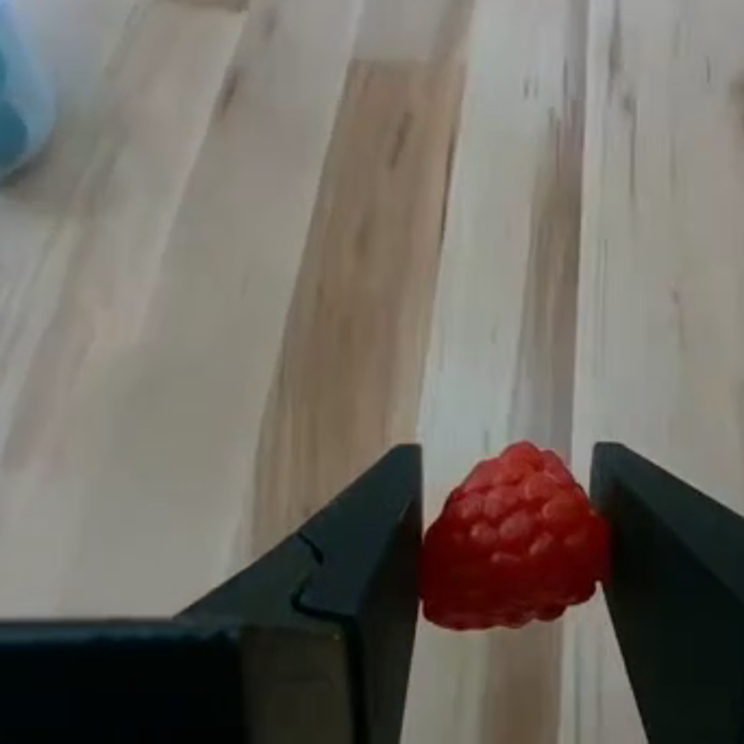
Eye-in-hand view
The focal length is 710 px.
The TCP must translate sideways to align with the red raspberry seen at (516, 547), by 0.2 centimetres to the left.
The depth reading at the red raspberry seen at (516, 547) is 9.2 centimetres.
